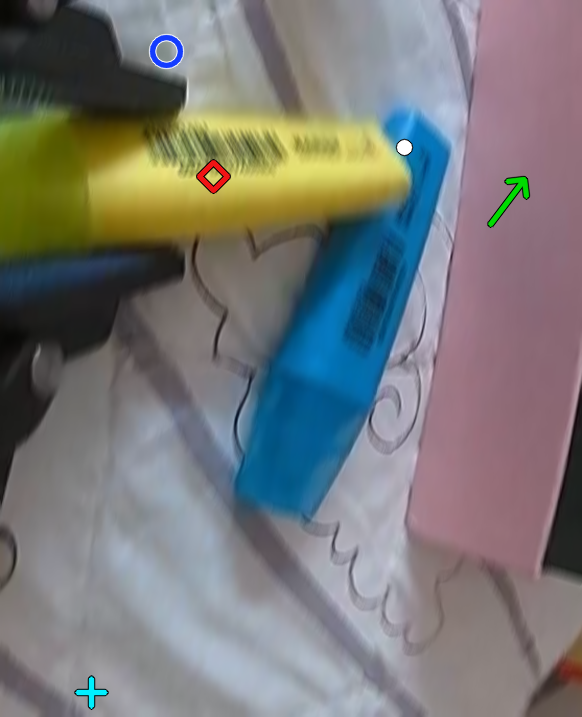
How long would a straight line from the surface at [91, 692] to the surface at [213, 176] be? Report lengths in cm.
12

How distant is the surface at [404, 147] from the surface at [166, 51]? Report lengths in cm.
6

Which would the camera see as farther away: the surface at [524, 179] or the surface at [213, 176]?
surface at [524, 179]

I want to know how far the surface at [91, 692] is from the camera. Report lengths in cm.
13

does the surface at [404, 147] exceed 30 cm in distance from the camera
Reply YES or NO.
NO

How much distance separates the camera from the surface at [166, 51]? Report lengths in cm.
11

